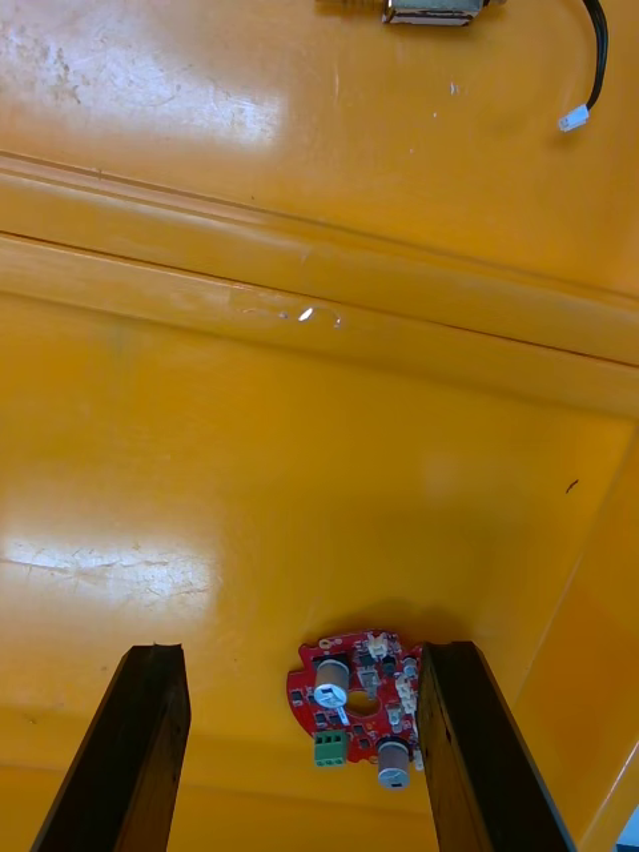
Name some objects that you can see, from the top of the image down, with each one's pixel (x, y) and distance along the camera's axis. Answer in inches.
1. black cable: [599, 21]; 6.7 in
2. red circuit board: [390, 719]; 10.3 in

